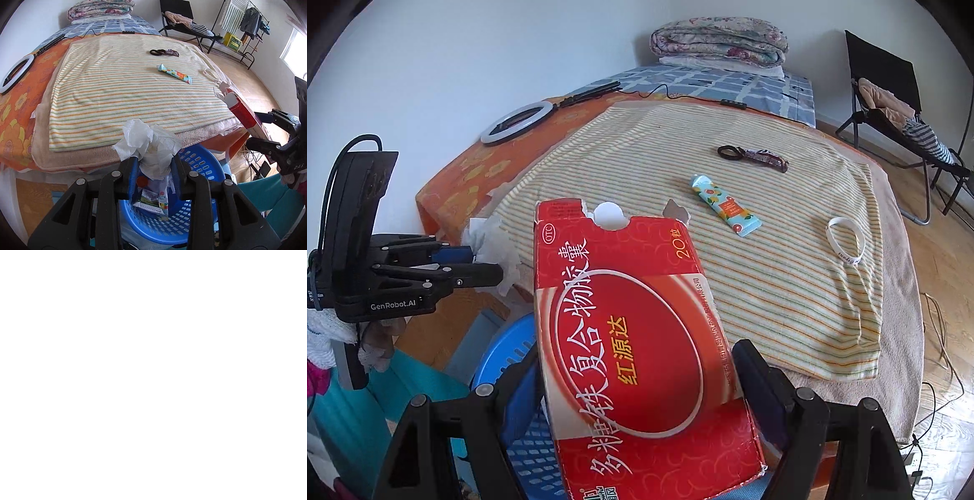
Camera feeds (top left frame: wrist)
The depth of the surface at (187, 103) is 10 inches.
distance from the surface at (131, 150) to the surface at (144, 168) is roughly 1 inch
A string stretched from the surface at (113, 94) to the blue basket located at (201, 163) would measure 11 inches.
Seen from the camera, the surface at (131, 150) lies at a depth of 4 inches.
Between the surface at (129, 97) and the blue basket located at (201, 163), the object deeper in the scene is the blue basket located at (201, 163).
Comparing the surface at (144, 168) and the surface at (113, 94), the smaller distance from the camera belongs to the surface at (144, 168).
